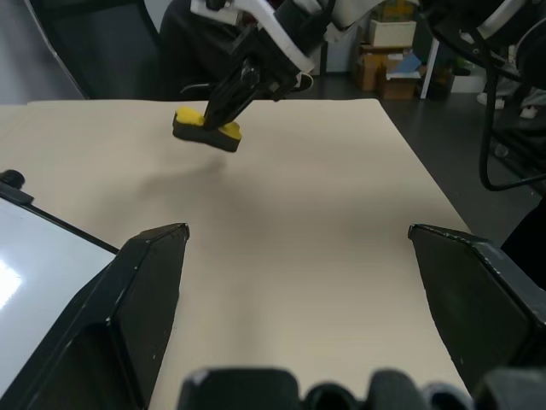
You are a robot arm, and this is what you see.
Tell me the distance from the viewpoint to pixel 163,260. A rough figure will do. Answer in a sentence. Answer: The z-distance from the camera to pixel 163,260 is 81 mm.
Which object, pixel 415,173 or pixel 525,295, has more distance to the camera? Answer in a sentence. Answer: Of pixel 415,173 and pixel 525,295, the one with the larger depth is pixel 415,173.
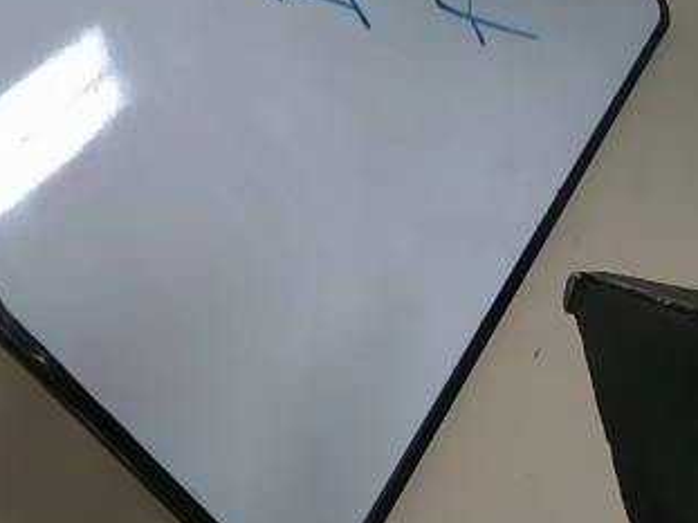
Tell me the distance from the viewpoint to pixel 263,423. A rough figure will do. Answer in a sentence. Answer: The z-distance from the camera to pixel 263,423 is 207 mm.
